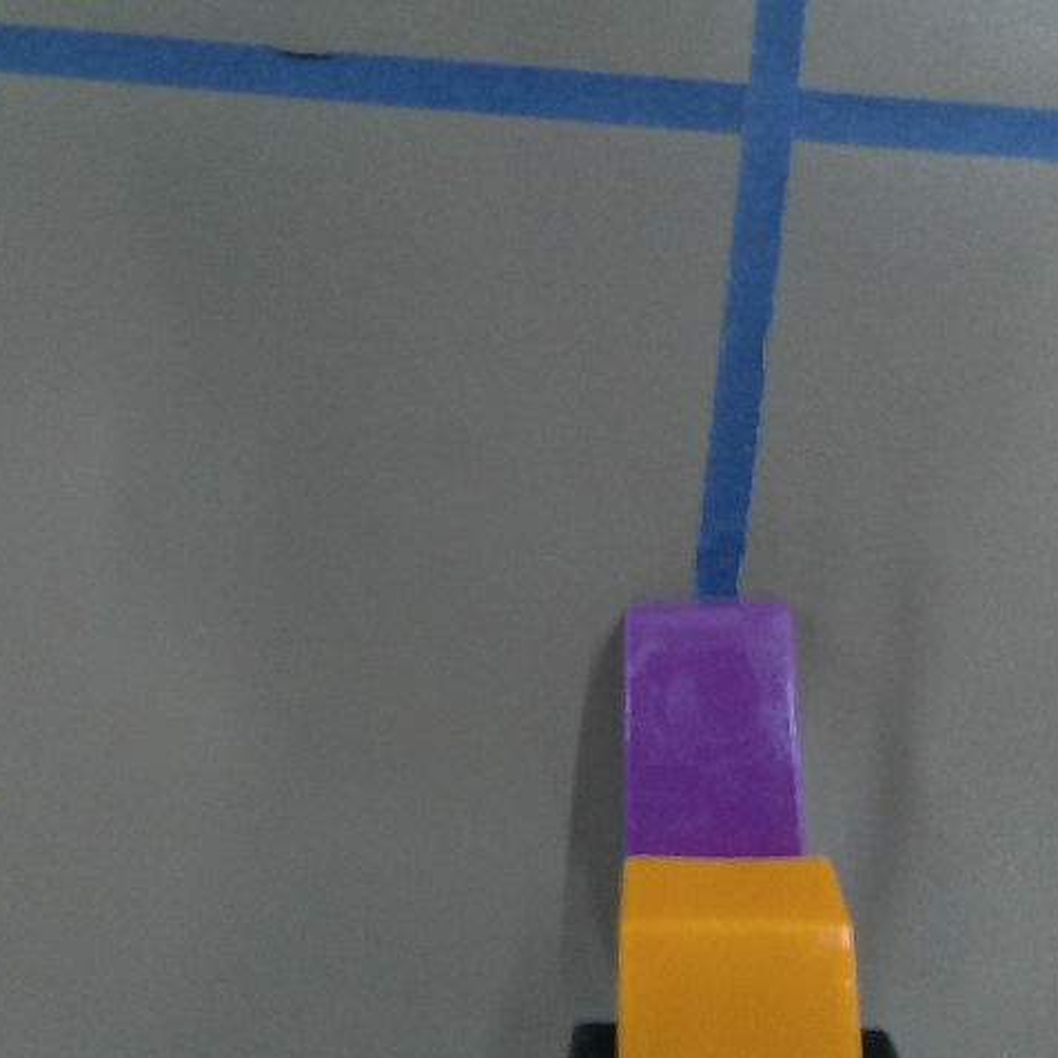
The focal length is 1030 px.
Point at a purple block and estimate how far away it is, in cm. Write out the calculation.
Location: (710, 721)
Edge pixels: (624, 732), (797, 729)
Span in pixels = √((797 − 624)² + (732 − 729)²) = 173 px
True span ≈ 3.0 cm
Distance = focal length × true span / span in pixels = 1030 × 3.0 / 173 = 17.9 cm
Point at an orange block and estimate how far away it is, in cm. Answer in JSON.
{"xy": [735, 952], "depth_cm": 13.1}
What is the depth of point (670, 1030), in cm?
13.0
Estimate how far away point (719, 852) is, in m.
0.174
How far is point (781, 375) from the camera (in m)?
0.204
